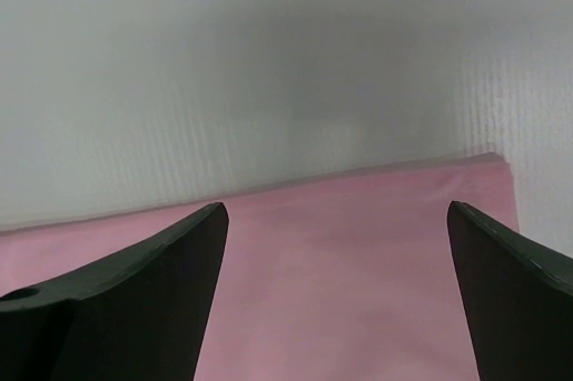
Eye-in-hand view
How far away from the fingertips is the pink cloth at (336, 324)? Measure in centimeters. Round it. Number only.
Answer: 11
